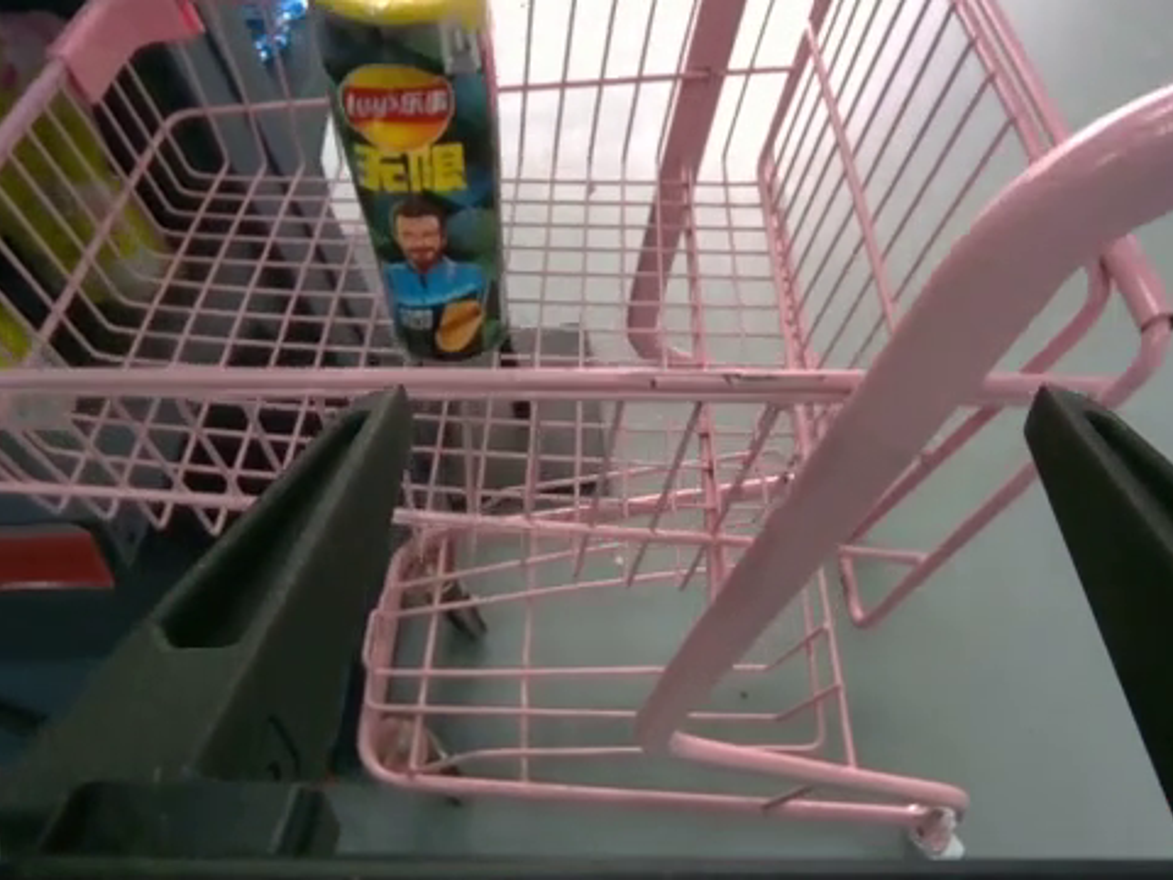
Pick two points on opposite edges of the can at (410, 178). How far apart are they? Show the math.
Real size ≈ 6.0 cm
Edge pixels: (355, 184), (496, 169)
Apparent size = √((496 − 355)² + (184 − 169)²) = 142 px
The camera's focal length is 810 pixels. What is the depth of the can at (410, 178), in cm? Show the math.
Distance = focal length × real size / apparent size = 810 × 6.0 / 142 = 34.2 cm
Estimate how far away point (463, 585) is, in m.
0.881
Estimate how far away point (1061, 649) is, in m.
0.936
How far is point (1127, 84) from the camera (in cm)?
164.0
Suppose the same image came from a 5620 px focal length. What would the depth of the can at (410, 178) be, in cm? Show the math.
Distance = focal length × real size / apparent size = 5620 × 6.0 / 142 = 237.5 cm
